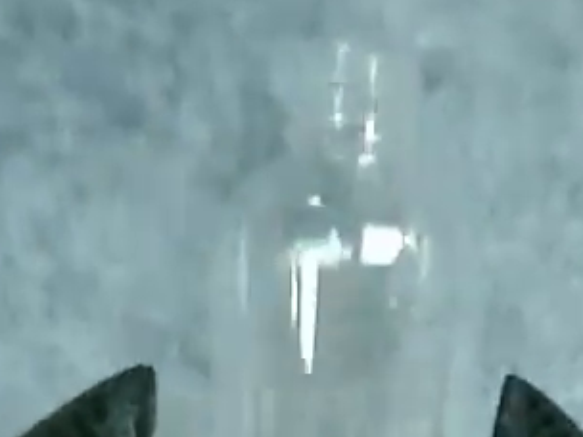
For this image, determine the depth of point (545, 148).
It's 150mm away.
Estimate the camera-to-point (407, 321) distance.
That's 152mm.
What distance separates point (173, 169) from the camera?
Looks like 147mm.
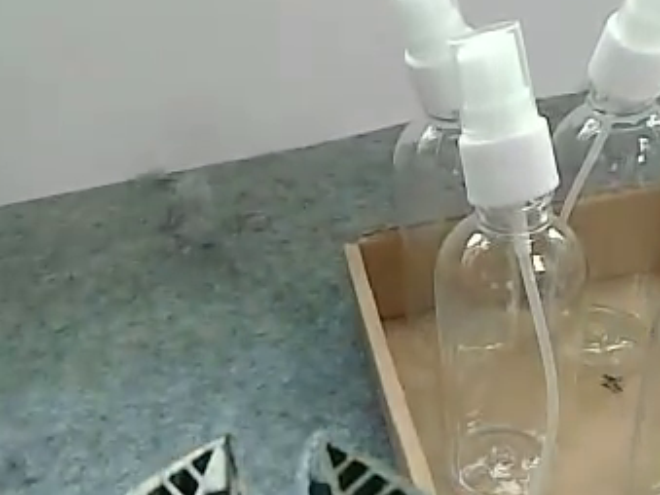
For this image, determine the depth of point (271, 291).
It's 381mm away.
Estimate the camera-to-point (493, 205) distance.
That's 226mm.
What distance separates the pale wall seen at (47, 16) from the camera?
Looks like 422mm.
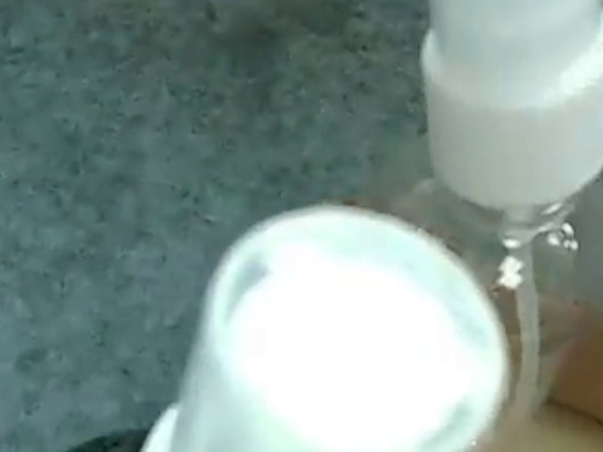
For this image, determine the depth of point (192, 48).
It's 260mm away.
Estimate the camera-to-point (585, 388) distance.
That's 187mm.
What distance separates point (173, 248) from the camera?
Looks like 222mm.
